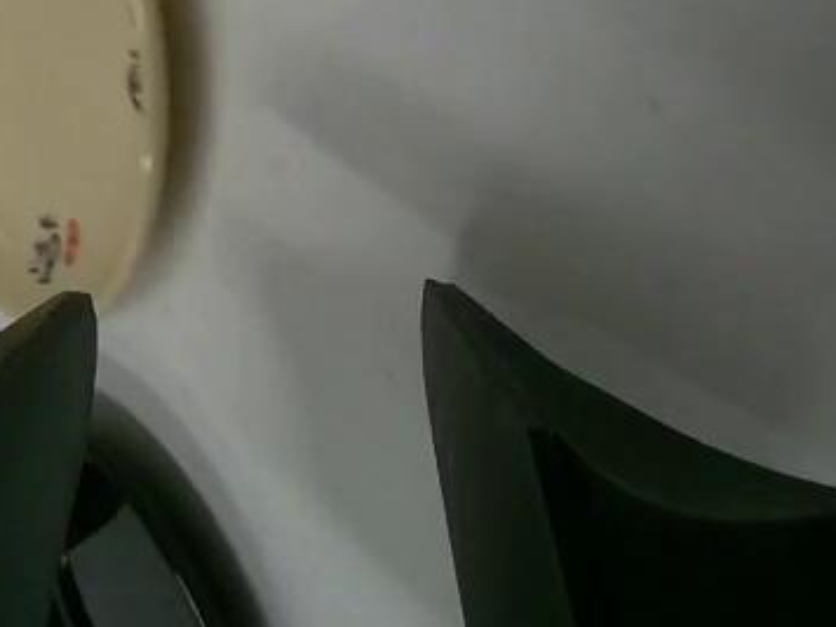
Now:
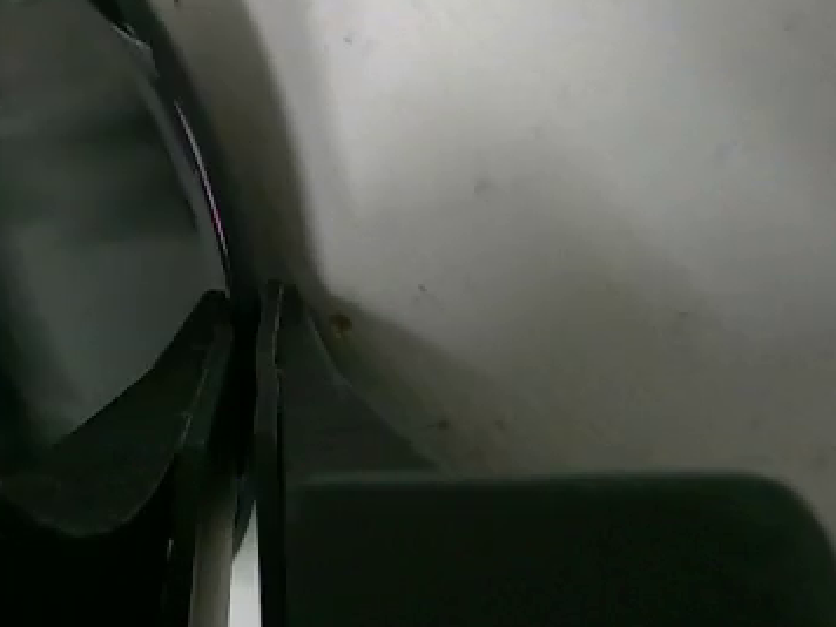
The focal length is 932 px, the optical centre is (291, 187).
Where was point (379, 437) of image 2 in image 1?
on the gripper
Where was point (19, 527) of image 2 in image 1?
on the gripper
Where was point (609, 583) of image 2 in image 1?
on the gripper
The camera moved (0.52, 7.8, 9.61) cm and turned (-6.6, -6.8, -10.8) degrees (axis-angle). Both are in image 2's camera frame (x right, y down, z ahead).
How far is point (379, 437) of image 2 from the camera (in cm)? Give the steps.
Same point in image 1: it moves with the camera, so can't triangulate
Depth by eye ~ 8.6 cm
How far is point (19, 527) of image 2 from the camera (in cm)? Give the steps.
Same point in image 1: it moves with the camera, so can't triangulate
Depth by eye ~ 3.9 cm
